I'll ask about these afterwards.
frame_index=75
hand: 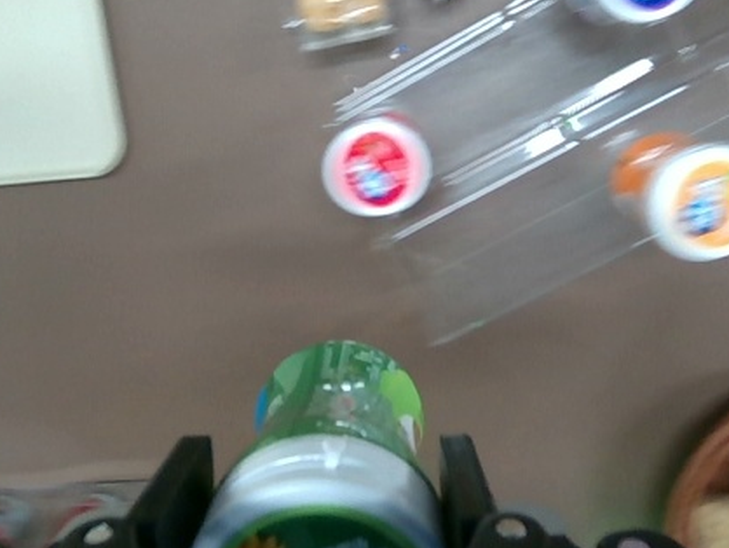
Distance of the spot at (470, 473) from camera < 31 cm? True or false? true
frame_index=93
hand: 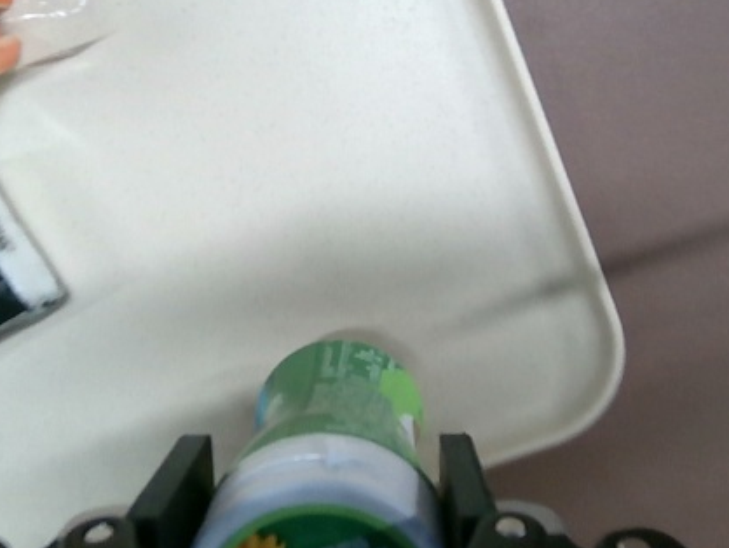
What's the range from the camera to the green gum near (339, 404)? I'd estimate 16.1 cm.
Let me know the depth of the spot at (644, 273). Close to 22.9 cm.
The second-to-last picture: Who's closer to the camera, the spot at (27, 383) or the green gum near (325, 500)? That's the green gum near (325, 500).
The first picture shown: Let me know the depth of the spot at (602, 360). 58.8 cm or so.
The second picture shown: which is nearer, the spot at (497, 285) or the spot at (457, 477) Going with the spot at (457, 477).
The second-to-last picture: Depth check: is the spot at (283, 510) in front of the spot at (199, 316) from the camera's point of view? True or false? true
